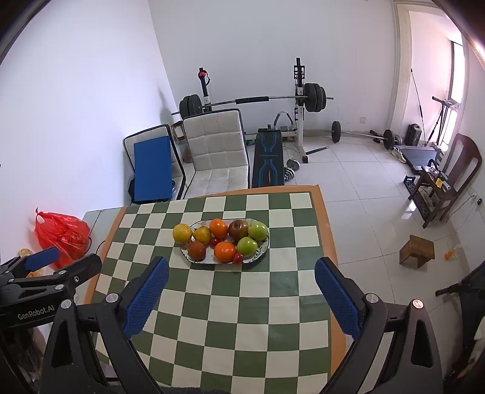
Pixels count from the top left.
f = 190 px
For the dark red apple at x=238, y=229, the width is 0.059 m.
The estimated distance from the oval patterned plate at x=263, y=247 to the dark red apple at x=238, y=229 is 0.089 m.
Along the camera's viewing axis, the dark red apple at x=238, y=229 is 0.535 m out.
